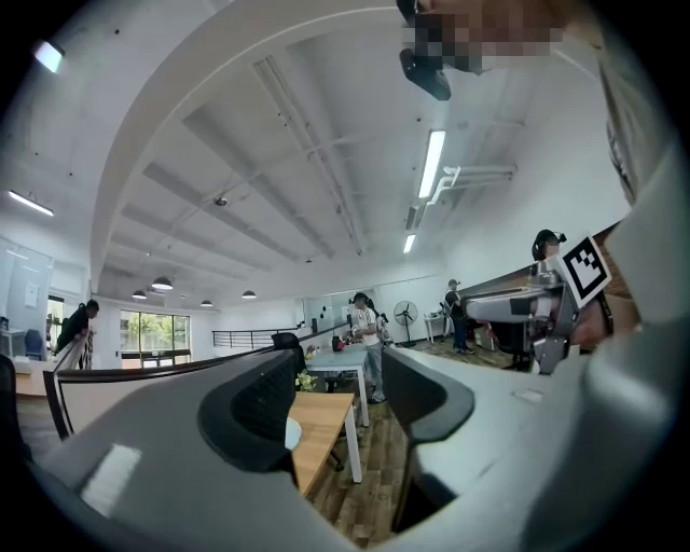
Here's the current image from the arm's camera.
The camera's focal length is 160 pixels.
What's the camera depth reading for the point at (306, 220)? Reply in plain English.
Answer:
Around 13.2 feet.
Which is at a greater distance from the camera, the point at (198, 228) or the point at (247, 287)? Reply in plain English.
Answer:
The point at (247, 287) is deeper.
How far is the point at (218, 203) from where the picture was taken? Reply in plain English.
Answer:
It's roughly 6.0 feet from the lens.
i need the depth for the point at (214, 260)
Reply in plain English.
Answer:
The camera is 16.0 feet from the point at (214, 260).
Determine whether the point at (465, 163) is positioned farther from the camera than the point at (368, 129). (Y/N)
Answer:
Y.
